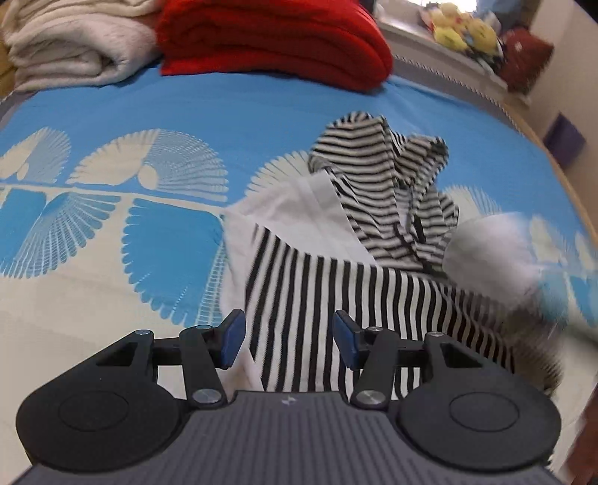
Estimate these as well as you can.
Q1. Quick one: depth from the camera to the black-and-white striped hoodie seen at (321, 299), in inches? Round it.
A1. Its depth is about 12 inches.

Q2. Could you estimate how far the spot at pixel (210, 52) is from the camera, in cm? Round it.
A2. It's 51 centimetres away.

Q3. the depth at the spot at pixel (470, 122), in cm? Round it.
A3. Looks like 70 centimetres.

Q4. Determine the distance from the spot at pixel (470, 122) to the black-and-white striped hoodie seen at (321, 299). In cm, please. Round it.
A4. I'd say 81 centimetres.

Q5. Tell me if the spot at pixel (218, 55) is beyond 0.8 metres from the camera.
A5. Nope

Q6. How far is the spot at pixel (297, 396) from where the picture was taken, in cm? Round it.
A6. That's 6 centimetres.

